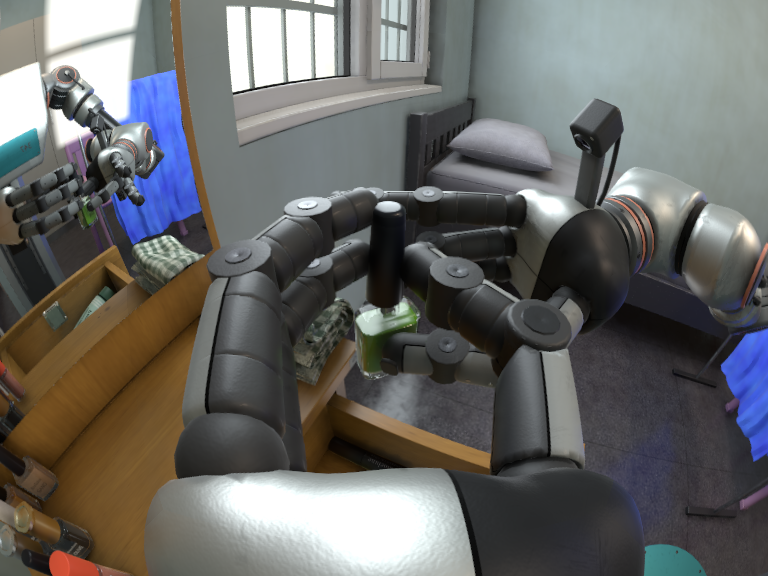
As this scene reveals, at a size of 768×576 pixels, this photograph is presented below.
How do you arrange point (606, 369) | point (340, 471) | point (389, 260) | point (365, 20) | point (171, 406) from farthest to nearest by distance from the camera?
point (606, 369)
point (365, 20)
point (340, 471)
point (171, 406)
point (389, 260)

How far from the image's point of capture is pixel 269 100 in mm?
570

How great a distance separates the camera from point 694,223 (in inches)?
5.93

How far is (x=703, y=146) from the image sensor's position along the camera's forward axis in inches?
44.17

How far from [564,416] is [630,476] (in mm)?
1124

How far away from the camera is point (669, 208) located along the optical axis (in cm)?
16.0

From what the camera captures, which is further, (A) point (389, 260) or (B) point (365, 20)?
(B) point (365, 20)

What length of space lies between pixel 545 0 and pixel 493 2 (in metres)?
0.300

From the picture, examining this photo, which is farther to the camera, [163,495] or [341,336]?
[341,336]

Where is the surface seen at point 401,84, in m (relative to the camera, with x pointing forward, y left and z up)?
(1.075, -0.066, 0.772)

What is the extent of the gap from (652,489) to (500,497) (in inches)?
47.51

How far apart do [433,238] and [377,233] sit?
7.8cm

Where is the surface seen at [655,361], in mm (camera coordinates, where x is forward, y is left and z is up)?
(1048, -1176, -318)

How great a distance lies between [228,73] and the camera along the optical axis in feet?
1.235

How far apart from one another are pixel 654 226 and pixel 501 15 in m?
1.930

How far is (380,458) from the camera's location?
30.7 centimetres

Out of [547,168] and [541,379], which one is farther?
[547,168]

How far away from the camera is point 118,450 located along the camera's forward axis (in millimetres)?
187

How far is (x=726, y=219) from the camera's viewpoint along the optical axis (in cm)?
12.9

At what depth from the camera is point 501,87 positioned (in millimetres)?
1572

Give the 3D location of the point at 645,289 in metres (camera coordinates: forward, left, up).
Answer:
(0.943, -0.971, -0.006)

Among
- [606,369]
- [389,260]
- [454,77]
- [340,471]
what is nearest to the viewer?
[389,260]

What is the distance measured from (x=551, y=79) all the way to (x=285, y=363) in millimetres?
2031
